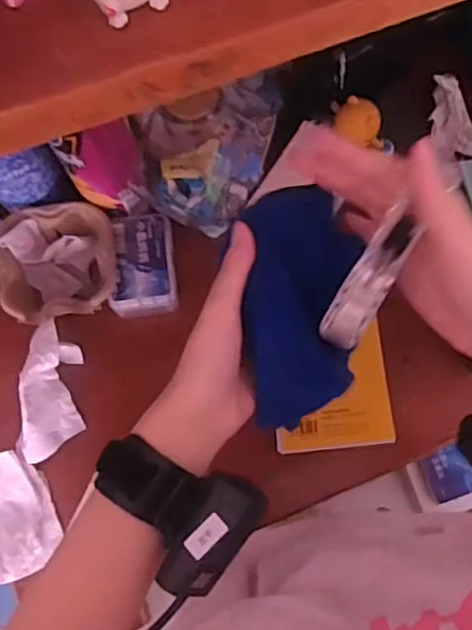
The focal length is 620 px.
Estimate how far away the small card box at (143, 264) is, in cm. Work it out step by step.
Edge pixels: (143, 214), (143, 317)
Physical size ≈ 9.7 cm
Size in pixels = 317 - 214 = 103 px
Depth = focal length * physical size / size in pixels = 620 * 9.7 / 103 = 58.4 cm
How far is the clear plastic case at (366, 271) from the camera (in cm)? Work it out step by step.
Edge pixels: (408, 208), (331, 345)
Physical size ≈ 8.7 cm
Size in pixels = sqrt((408 - 331)^2 + (345 - 208)^2) = 157 px
Depth = focal length * physical size / size in pixels = 620 * 8.7 / 157 = 34.4 cm
